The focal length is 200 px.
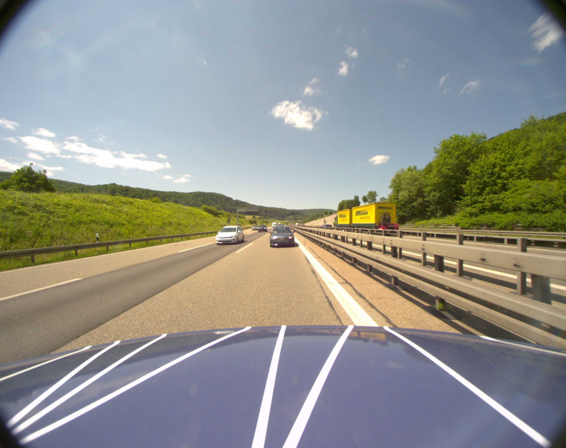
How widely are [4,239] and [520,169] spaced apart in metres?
42.8

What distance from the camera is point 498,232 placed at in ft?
58.2

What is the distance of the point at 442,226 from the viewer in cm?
2800

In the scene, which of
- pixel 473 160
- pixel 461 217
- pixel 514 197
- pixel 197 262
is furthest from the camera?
pixel 473 160

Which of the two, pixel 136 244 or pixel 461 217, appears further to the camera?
pixel 461 217

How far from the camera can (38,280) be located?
701 centimetres

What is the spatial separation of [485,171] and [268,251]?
2747 cm

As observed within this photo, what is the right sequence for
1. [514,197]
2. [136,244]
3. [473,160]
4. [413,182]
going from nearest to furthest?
[136,244] < [514,197] < [473,160] < [413,182]

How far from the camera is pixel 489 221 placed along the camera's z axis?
21424 mm

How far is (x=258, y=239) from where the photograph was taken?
22.0 metres

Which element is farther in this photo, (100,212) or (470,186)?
(470,186)

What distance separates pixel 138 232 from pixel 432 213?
4130 centimetres

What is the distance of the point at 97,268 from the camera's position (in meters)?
8.72

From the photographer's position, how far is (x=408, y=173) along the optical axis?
34685 millimetres

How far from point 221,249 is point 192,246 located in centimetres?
442

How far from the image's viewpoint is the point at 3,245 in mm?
10859

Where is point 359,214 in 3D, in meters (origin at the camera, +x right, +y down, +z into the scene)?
(11.00, -1.74, 29.17)

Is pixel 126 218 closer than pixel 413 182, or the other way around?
pixel 126 218

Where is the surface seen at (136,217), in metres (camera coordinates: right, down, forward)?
(-17.45, -1.08, 23.55)

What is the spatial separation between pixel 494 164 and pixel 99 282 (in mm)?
34775

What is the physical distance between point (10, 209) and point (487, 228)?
41704mm

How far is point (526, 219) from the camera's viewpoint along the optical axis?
729 inches

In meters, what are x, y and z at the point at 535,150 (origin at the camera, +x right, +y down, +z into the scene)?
(25.15, -7.55, 19.91)
